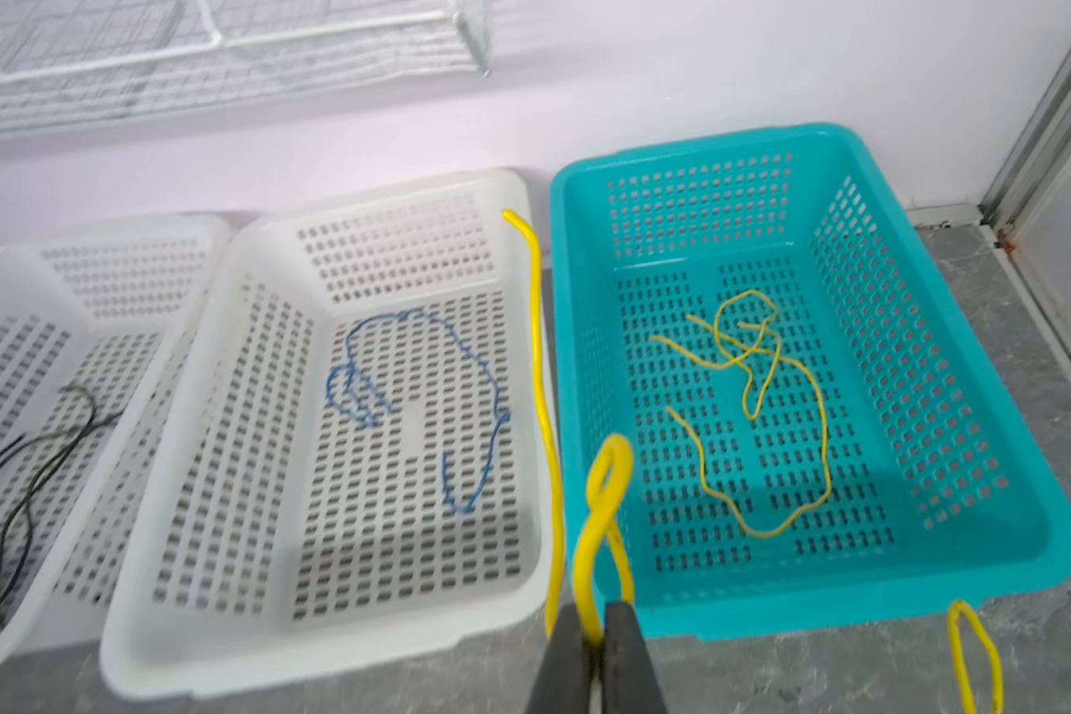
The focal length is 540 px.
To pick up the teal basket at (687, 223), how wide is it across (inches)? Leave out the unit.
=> 10.3
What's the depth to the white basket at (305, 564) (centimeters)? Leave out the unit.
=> 40.5
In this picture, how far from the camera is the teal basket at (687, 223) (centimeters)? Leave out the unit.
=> 50.2
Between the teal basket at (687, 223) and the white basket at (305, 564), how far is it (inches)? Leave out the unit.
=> 16.3
